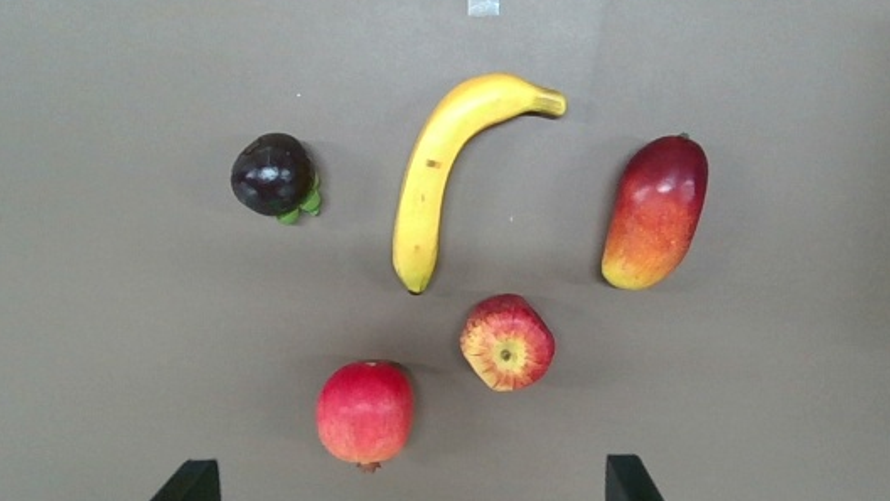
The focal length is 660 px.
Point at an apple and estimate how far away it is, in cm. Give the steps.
Pixel: (506, 343)
Opposite edges: (475, 309), (539, 380)
Size in pixels = √((539 − 475)² + (380 − 309)²) = 96 px
Physical size ≈ 7.1 cm
Distance from the camera = focal length × physical size ÷ size in pixels = 660 × 7.1 ÷ 96 = 48.8 cm
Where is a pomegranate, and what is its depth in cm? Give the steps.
Pixel: (368, 414)
Opposite edges: (364, 361), (364, 468)
Size in pixels = 468 − 361 = 107 px
Physical size ≈ 7.9 cm
Distance from the camera = focal length × physical size ÷ size in pixels = 660 × 7.9 ÷ 107 = 48.7 cm
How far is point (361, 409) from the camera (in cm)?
48.3
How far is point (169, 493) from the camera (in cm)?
13.3
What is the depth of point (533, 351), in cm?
47.9
